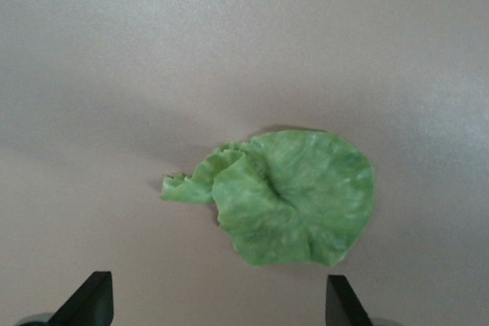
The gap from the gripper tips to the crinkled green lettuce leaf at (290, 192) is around 11 cm.
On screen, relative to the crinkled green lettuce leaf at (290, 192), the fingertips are lower.
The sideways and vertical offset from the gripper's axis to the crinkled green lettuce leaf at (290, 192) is 4 cm right and 3 cm up.
